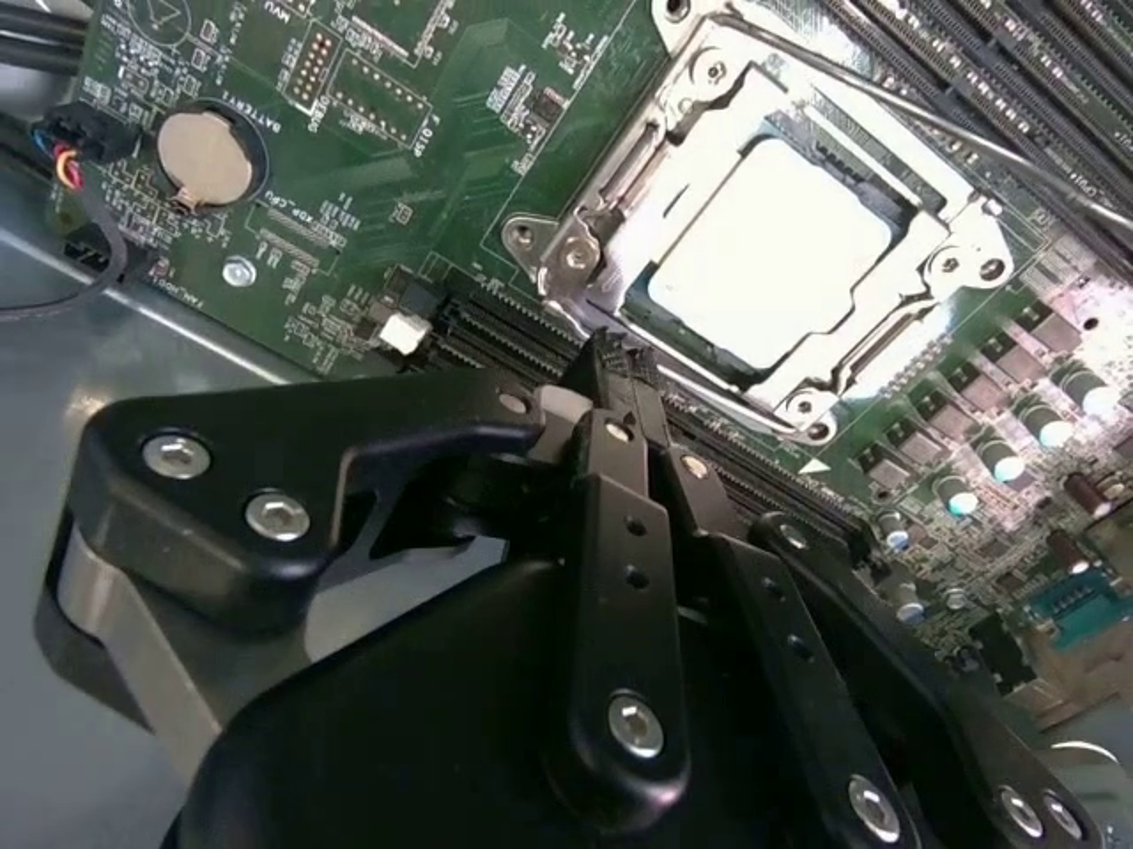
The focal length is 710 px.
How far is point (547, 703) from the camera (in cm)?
6.7
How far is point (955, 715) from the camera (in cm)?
8.7
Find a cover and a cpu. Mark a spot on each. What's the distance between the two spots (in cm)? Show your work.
Cover: at (719, 137), depth ≈ 14.2 cm
Cpu: at (779, 246), depth ≈ 15.3 cm
Offset across the image ≈ 2.5 cm
Depth offset = 15.3 − 14.2 = 1.1 cm
Total distance = √(offset across the image² + depth offset²) = √(2.5² + 1.1²) = 2.7 cm
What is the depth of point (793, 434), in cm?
18.7
